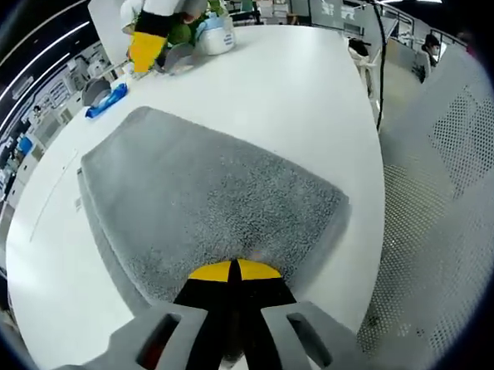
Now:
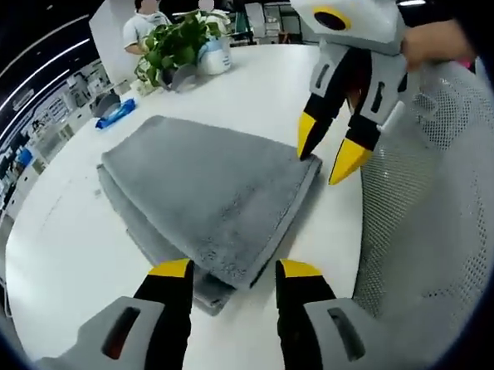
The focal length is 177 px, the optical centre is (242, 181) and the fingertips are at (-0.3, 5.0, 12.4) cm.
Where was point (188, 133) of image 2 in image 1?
[173, 134]
